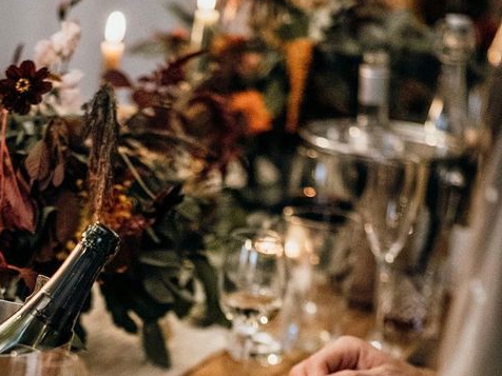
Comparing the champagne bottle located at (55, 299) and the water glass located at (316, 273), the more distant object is the water glass.
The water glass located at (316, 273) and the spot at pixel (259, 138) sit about 36 centimeters from each other.
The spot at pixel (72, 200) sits 187 centimeters from the camera.
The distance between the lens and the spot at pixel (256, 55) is 254 centimeters.
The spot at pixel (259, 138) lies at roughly 252 centimeters from the camera.
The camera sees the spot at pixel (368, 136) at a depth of 249 centimeters.
